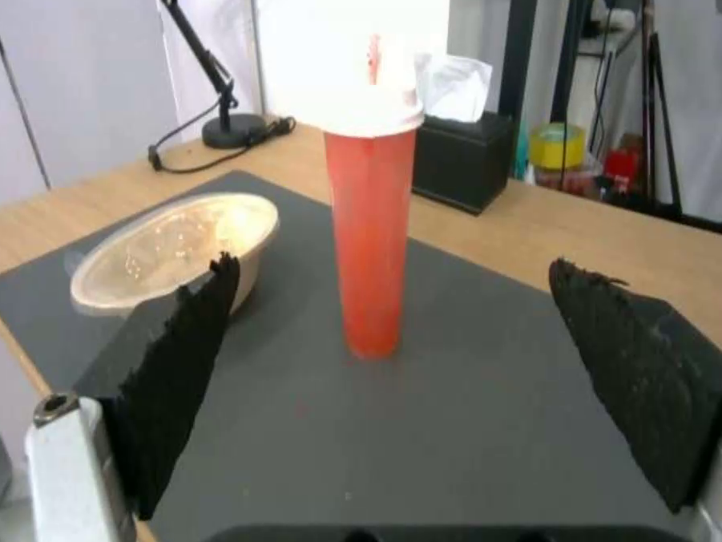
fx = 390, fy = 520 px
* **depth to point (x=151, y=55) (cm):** 116.6
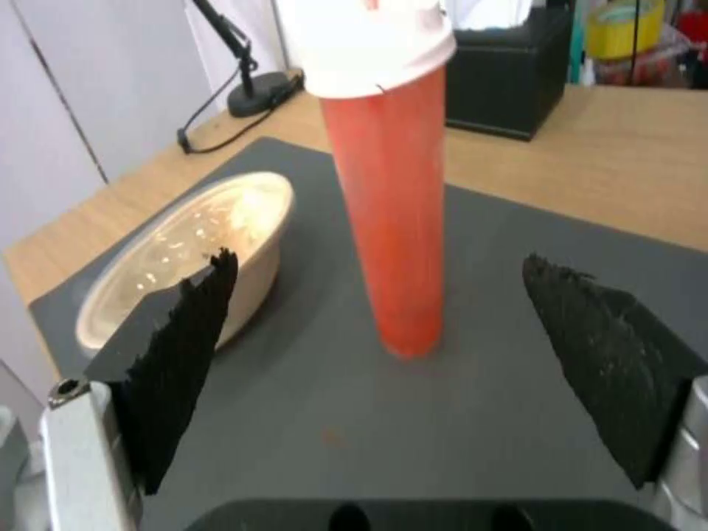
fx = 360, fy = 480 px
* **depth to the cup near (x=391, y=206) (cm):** 22.0
